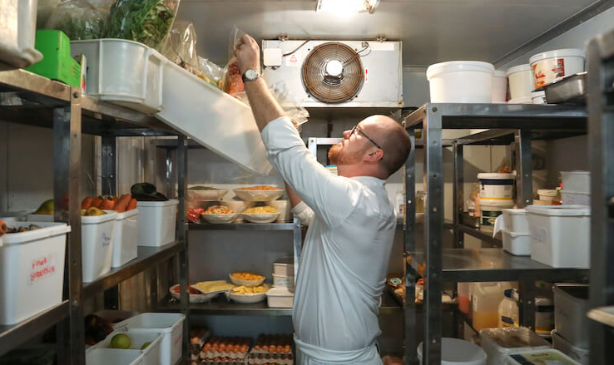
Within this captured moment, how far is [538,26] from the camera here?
2320 millimetres

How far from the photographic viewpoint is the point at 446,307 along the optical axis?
286 cm

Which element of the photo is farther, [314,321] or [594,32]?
[594,32]

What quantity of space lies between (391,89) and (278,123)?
143 cm

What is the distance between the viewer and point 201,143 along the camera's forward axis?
149cm

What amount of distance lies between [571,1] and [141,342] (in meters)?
2.72

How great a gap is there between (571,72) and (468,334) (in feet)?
6.97

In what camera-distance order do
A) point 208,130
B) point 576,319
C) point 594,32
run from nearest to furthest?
point 208,130 < point 576,319 < point 594,32

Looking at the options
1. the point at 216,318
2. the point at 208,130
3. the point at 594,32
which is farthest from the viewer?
the point at 216,318

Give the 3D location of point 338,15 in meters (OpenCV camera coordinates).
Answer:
(0.18, -0.94, 2.17)

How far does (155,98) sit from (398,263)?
2523 millimetres

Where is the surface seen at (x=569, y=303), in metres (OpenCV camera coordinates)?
(1.21, 0.56, 1.78)

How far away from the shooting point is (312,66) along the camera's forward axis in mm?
2529

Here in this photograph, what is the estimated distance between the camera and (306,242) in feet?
5.83

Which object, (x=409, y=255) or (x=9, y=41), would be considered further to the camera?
(x=409, y=255)

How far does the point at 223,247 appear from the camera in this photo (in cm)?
324

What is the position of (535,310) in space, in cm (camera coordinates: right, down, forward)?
(130, 73, 220)

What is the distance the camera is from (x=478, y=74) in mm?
1557

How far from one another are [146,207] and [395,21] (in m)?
1.71

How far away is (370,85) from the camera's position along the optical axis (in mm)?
2558

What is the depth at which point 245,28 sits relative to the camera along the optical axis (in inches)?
93.9

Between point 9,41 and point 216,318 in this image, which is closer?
point 9,41

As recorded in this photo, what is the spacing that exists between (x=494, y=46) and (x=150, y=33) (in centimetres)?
233
